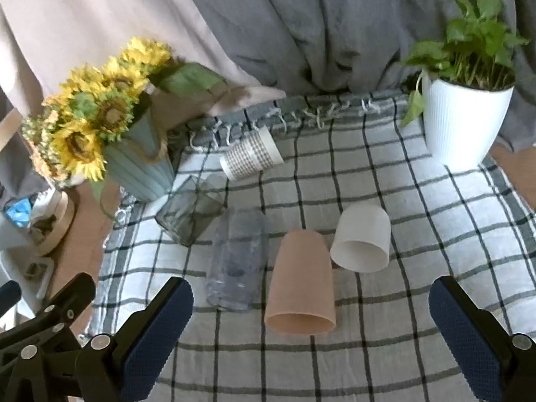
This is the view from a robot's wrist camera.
Which is the more compact object in reality, the white ribbed pot near x=462, y=119 or the white cup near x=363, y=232? the white cup
From the camera's view, to reach the white cup, which way must the white potted plant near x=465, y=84 travel horizontally? left
hey, in this photo is the white cup on the left or right side of the white ribbed pot near x=462, y=119? left
In the image, should the white cup move up or down to reach the white ribbed pot near x=462, y=119? up
is the white potted plant down or up from the white cup in the frame up
